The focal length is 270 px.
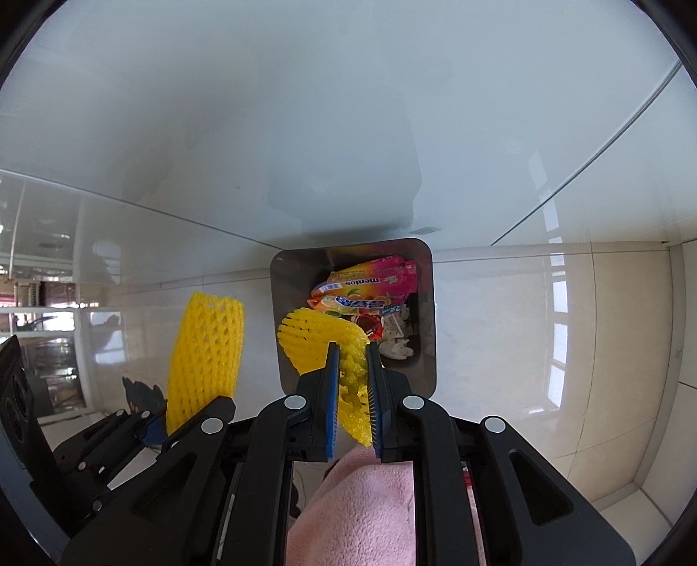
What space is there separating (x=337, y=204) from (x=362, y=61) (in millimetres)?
172

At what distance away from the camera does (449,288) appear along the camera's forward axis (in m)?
0.583

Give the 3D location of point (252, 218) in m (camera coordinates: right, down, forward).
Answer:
(-0.100, -0.071, 0.261)

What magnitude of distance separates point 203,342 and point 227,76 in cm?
13.0

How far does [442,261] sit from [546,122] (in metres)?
0.501

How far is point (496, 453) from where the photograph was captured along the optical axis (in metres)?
0.050

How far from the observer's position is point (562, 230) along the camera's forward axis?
0.347m

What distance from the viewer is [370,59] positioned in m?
0.075

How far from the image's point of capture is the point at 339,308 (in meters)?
0.405

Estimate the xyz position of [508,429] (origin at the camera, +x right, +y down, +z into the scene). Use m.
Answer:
(0.044, 0.040, 0.057)

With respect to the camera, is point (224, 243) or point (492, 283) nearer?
point (224, 243)

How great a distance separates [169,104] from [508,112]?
0.540ft

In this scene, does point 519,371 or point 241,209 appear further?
point 519,371

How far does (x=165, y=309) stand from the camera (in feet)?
2.785

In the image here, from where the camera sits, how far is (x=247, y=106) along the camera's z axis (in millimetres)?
96

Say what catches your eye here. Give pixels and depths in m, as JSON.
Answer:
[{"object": "glossy pale tiled floor", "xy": [545, 327], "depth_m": 0.517}]

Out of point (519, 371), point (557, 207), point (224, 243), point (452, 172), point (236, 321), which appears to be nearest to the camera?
point (236, 321)

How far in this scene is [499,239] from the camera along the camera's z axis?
44.1 cm
